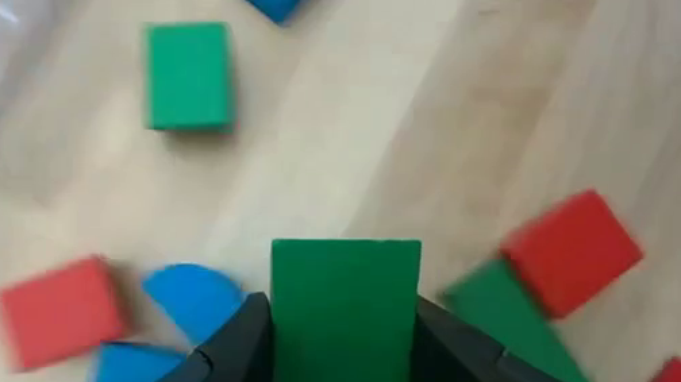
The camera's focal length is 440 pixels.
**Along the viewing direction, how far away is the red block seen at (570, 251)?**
Approximately 6 inches.

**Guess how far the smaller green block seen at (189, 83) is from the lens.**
Approximately 6 inches.

